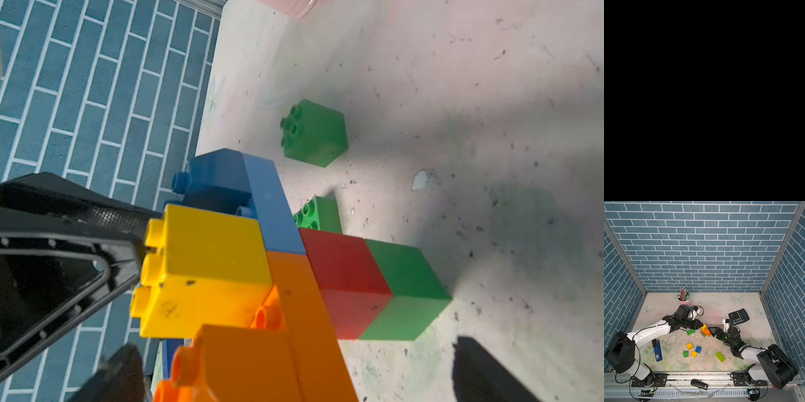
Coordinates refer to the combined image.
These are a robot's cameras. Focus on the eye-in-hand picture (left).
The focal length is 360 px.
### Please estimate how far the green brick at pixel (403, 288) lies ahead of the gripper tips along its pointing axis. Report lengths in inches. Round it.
2 in

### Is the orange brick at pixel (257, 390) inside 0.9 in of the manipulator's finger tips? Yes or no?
yes

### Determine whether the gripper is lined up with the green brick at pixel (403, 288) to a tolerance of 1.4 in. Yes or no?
no

